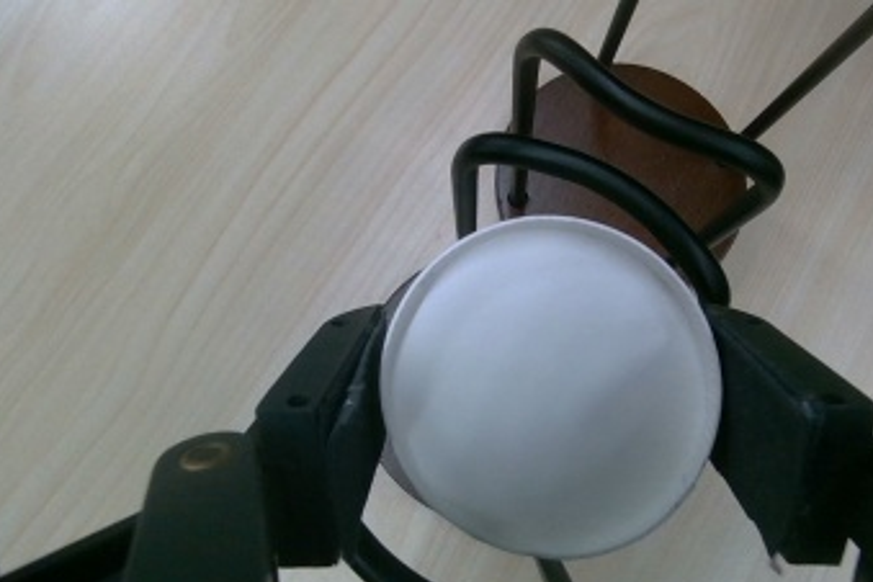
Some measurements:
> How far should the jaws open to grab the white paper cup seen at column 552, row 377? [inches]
2.0 inches
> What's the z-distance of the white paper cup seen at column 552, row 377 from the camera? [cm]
8.4 centimeters
